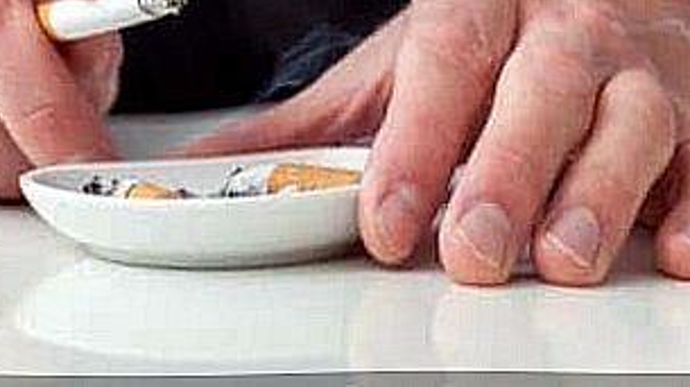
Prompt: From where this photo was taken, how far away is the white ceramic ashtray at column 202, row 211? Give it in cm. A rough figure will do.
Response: Roughly 107 cm.

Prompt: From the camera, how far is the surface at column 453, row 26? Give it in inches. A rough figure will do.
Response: Roughly 44 in.

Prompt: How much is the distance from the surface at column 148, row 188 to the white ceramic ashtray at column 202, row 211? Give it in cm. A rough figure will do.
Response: About 3 cm, straight-line.

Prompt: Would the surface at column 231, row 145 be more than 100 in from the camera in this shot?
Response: No.

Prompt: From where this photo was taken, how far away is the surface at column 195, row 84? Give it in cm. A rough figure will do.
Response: 114 cm, roughly.

